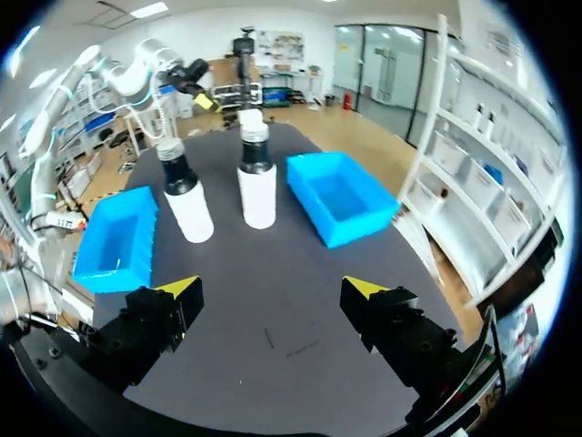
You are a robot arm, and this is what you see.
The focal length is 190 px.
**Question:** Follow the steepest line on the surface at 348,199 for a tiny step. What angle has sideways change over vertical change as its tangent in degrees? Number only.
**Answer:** 88

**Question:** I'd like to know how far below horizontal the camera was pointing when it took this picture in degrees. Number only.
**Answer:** 47

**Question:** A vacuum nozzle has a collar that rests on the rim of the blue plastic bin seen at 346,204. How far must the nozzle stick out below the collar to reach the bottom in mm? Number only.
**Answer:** 68

